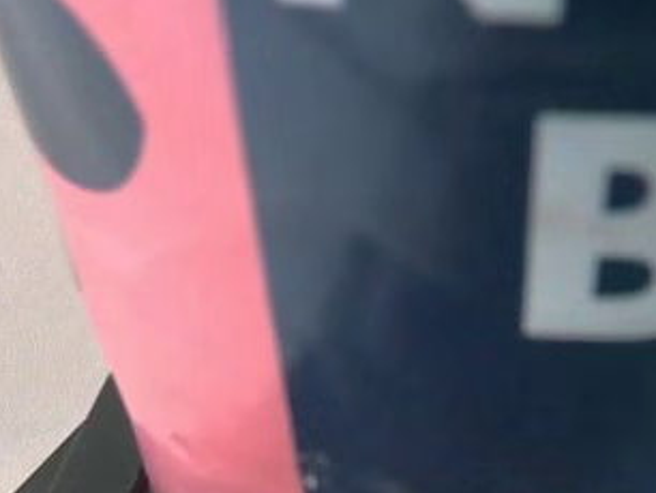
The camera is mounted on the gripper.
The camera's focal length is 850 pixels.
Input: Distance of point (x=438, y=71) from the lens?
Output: 1.7 inches
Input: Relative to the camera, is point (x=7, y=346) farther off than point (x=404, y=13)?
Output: Yes
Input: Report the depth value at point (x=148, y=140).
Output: 2.0 inches
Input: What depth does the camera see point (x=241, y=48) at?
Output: 1.8 inches
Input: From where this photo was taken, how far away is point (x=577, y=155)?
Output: 1.7 inches
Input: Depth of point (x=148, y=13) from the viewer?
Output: 1.8 inches
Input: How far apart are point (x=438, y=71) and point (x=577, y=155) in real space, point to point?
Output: 0.3 inches
